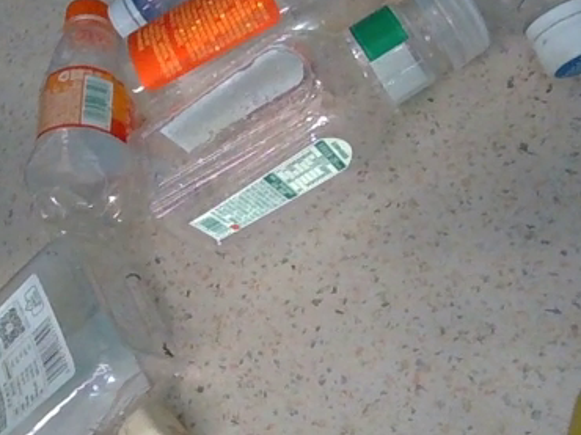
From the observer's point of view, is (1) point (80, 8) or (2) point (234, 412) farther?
(1) point (80, 8)

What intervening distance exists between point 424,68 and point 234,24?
8.9 centimetres

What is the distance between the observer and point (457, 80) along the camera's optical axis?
0.283 meters

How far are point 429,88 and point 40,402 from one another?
22.5 centimetres

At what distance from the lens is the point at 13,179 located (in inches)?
16.09

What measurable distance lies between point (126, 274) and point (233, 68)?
0.386ft

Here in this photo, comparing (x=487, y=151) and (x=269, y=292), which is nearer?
(x=487, y=151)

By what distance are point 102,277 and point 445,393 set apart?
16.5 centimetres

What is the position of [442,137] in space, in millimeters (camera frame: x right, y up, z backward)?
(67, 36, -278)

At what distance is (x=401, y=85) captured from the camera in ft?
0.853

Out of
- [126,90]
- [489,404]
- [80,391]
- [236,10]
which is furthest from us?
[126,90]

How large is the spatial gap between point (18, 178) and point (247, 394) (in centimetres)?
23.4

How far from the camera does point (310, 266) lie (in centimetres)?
28.7

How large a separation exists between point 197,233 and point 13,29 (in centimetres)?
30.3

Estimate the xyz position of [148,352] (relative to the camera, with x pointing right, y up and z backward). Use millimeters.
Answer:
(-65, -61, -278)

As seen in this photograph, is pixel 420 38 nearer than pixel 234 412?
Yes

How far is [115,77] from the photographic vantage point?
0.339m

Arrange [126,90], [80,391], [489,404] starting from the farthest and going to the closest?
[126,90]
[80,391]
[489,404]

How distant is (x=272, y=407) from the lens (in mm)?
274

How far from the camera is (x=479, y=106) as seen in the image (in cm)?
27.5

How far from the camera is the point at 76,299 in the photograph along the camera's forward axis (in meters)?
0.280

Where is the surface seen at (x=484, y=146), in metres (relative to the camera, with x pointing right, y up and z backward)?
(0.083, 0.031, -0.268)

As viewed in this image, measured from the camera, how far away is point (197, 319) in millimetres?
306
